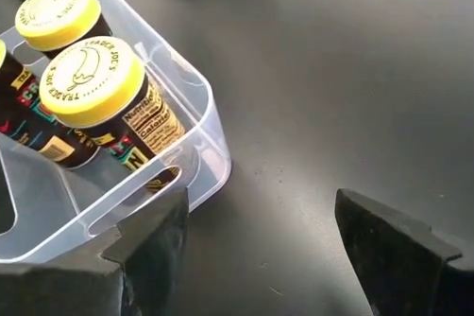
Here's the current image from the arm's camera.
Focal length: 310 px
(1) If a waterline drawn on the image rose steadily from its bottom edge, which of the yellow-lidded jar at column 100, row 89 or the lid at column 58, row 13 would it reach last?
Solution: the lid
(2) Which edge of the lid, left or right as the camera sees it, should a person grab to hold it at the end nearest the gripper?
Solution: right
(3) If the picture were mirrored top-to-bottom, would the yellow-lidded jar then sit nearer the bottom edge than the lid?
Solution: no
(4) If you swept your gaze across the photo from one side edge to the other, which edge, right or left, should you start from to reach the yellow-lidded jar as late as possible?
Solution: right
